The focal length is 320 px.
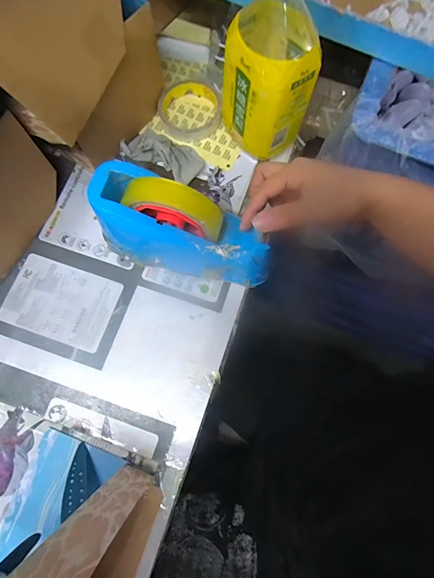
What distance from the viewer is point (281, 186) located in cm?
31.0

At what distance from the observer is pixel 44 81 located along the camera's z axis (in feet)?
0.930

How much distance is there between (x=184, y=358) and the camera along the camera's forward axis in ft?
1.224

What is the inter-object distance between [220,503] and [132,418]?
9.38 inches

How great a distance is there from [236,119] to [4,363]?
1.333 ft

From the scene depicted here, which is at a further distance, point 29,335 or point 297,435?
point 297,435

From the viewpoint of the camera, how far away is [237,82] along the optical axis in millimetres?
352

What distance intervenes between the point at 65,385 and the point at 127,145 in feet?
1.058

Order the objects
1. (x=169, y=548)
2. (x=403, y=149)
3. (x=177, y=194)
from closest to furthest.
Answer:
(x=177, y=194) → (x=403, y=149) → (x=169, y=548)

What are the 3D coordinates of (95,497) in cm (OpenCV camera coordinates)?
(-9.5, 16.4, 24.8)

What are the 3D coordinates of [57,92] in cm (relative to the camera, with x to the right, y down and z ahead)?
(-15.0, -18.4, 29.6)

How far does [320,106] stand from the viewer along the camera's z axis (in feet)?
1.544

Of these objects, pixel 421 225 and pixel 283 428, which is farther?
pixel 283 428

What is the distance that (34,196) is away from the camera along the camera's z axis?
392 mm

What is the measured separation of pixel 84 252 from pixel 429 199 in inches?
14.91

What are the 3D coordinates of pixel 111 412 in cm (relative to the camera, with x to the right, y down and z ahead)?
(-12.0, 14.0, 35.7)

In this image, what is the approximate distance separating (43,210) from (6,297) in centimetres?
11.9

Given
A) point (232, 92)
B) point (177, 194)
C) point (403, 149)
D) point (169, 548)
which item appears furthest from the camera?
point (169, 548)

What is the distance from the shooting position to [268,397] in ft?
1.630

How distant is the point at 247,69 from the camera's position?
323mm

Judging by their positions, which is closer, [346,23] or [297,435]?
[346,23]

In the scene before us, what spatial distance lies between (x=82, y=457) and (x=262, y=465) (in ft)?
0.878

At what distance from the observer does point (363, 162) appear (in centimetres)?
36.8
